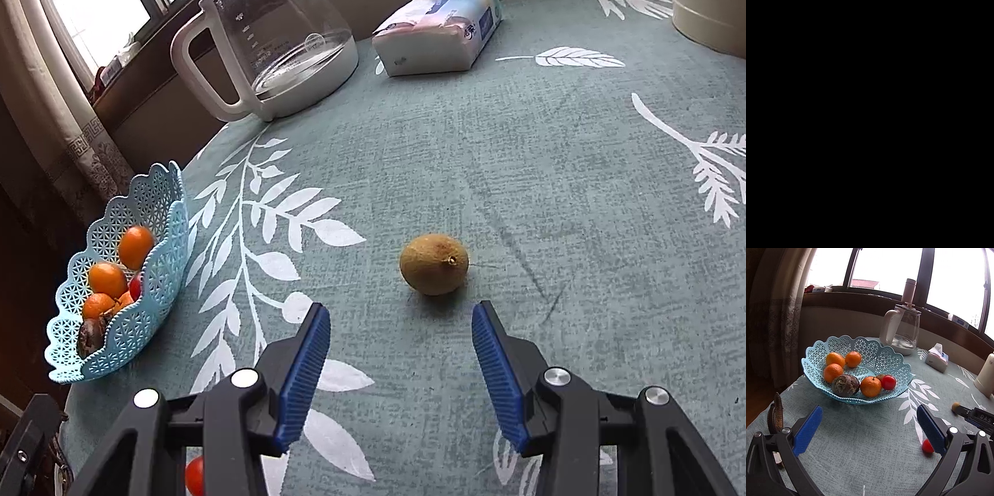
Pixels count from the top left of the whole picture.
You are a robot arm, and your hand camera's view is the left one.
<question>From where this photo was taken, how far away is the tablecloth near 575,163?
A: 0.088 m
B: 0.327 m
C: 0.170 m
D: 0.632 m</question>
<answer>C</answer>
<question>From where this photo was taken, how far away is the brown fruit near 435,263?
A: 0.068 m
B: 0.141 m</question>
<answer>B</answer>
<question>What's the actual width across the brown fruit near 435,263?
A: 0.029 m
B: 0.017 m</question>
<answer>A</answer>
